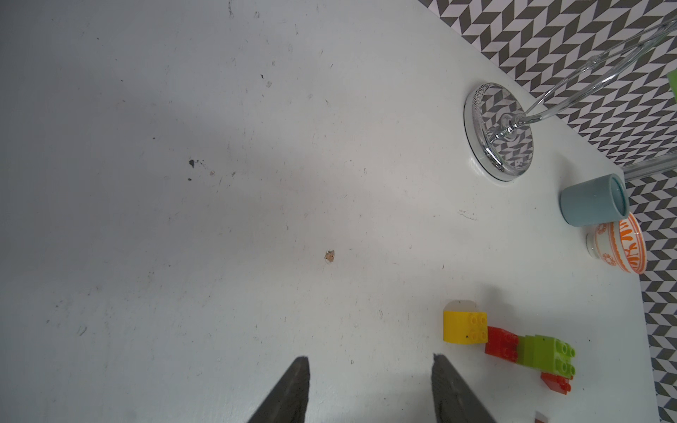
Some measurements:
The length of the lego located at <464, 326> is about 2 inches.
